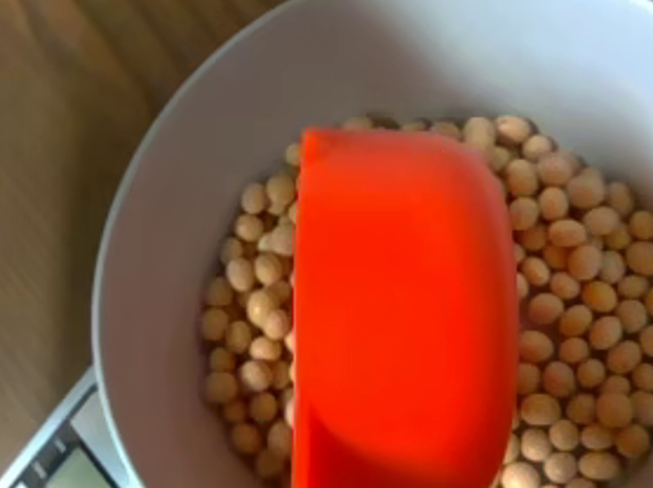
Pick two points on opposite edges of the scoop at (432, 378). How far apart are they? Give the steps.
Physical size ≈ 2.7 cm
Edge pixels: (297, 376), (516, 380)
Size in the image = √((516 - 297)² + (380 - 376)²) = 219 px
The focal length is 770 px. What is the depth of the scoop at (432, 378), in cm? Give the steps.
Distance = focal length · physical size / size in the image = 770 · 2.7 / 219 = 9.5 cm
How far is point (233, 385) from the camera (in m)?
0.162
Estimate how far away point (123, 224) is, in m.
0.147
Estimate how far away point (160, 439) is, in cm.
14.4
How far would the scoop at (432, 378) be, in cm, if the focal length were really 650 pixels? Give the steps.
Distance = focal length · physical size / size in the image = 650 · 2.7 / 219 = 8.0 cm
